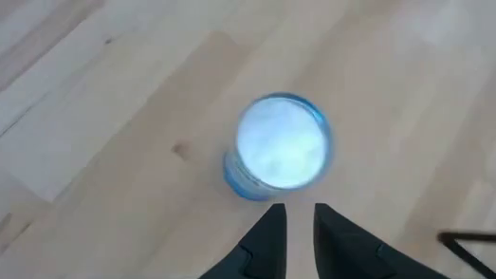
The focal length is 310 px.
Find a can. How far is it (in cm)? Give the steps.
Position in the image: (278, 156)
Endpoints: (259, 98), (289, 191)
Apparent size = sqrt((289 - 259)^2 + (191 - 98)^2) = 98 px
Physical size: about 6.5 cm
Depth = focal length * physical size / apparent size = 310 * 6.5 / 98 = 20.6 cm
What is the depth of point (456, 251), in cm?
33.1
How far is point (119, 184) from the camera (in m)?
0.270
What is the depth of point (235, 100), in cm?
30.7
